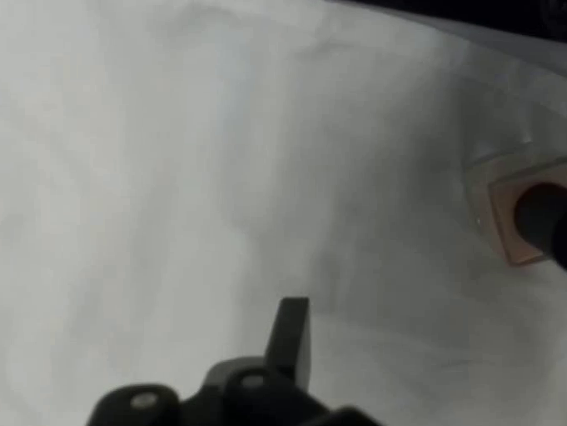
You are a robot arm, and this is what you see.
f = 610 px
Operator: Need to know if the peach nail polish bottle at (539, 207) is further from the camera than point (266, 25).
Robot: No
Operator: Could you estimate how far point (497, 129) is from the camera (cm)?
Robot: 20.2
Operator: What distance is point (295, 282) from the camera at (cm)?
Robot: 22.1
Operator: Where along the depth axis is point (190, 229), counting from the camera (cm)?
Robot: 22.3
Operator: Compute the depth of point (453, 350) in camera coordinates. [cm]
Robot: 21.8
